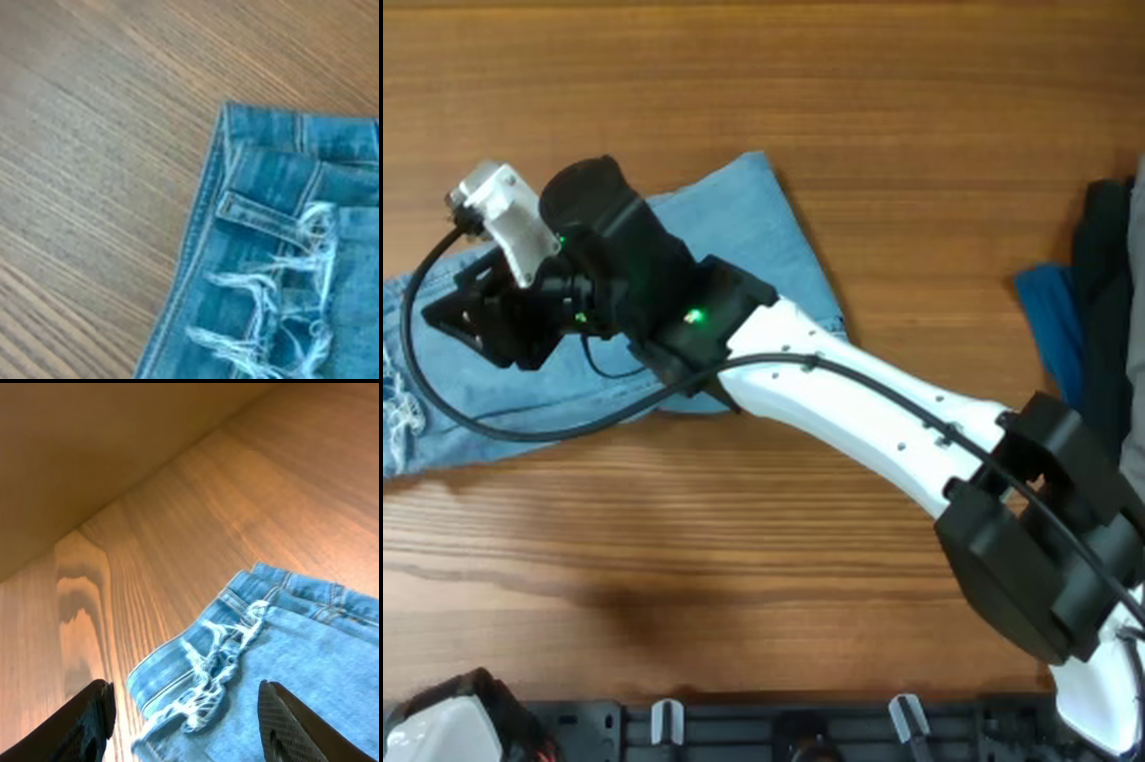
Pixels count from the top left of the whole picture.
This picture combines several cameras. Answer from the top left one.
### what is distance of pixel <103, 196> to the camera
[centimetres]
37.4 cm

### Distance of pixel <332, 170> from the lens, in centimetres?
32.8 cm

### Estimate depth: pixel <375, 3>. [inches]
15.4 in

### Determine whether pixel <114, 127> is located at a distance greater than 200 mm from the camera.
yes

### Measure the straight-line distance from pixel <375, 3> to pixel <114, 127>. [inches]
6.2 in

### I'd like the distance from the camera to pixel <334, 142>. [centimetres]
35.5 cm

